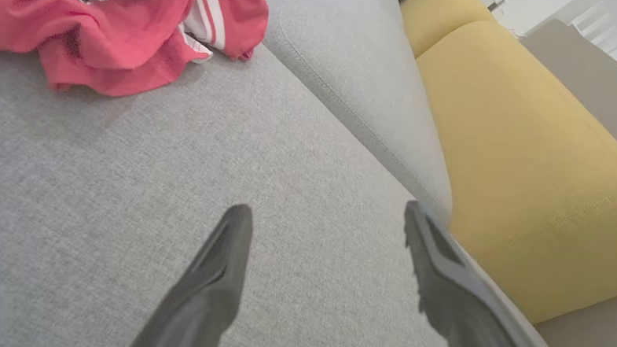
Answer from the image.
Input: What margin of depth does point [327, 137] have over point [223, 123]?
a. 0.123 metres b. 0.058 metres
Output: a
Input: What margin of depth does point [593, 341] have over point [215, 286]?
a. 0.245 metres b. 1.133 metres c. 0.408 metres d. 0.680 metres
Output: d
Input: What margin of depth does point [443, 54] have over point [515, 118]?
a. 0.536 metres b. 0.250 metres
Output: a
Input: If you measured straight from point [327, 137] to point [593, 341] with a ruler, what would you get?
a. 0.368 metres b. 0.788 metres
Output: b
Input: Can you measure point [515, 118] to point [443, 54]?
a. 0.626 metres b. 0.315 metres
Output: a
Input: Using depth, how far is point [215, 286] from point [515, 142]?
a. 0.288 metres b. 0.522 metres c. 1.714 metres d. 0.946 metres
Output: d
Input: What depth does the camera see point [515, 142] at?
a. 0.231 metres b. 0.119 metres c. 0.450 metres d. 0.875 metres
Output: d
